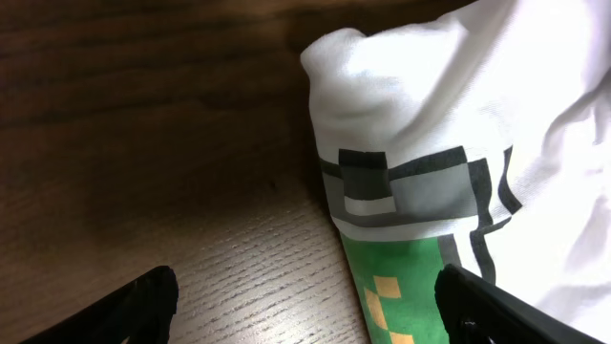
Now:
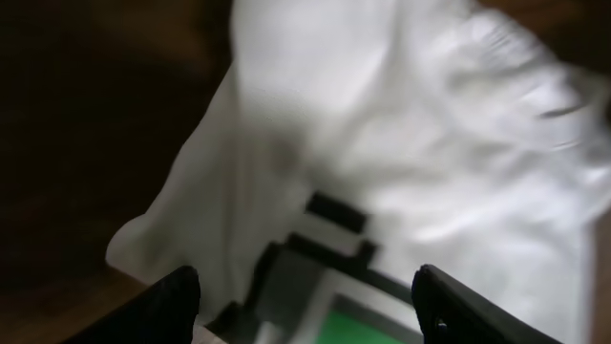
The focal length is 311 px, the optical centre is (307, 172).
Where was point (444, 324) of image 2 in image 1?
on the gripper
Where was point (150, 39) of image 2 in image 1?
out of view
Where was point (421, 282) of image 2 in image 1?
on the gripper
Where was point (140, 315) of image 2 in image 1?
on the gripper
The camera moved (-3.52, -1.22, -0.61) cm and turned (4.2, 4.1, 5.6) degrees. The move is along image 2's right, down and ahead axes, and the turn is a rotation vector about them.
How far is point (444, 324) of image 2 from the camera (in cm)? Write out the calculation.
Same point in image 1: it moves with the camera, so can't triangulate
Depth by eye ≈ 7.9 cm
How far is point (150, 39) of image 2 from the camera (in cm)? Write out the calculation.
Same point in image 1: out of view, so can't triangulate
Depth by eye ≈ 12.4 cm
